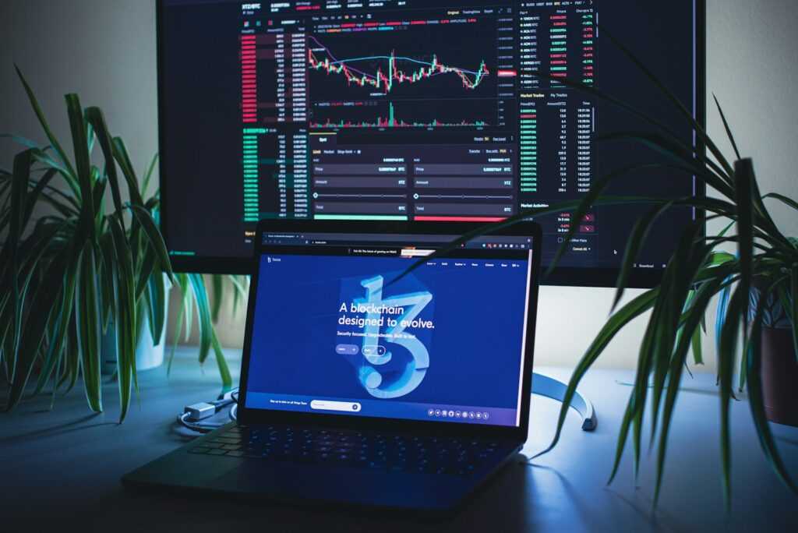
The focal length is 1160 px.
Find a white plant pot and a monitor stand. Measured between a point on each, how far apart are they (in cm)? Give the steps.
White plant pot: at (142, 350), depth ~ 145.0 cm
Monitor stand: at (559, 396), depth ~ 130.1 cm
Difference in the image plane ~ 50.2 cm
Depth difference = 145.0 - 130.1 = 14.9 cm
Total distance = sqrt(difference in the image plane**2 + depth difference**2) = sqrt(50.2**2 + 14.9**2) = 52.4 cm
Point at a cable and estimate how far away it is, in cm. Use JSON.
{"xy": [208, 411], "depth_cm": 121.9}
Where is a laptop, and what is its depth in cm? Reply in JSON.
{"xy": [374, 367], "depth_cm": 115.3}
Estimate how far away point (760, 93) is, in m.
1.380
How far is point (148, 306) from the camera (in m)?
1.396
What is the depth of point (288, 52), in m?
1.296
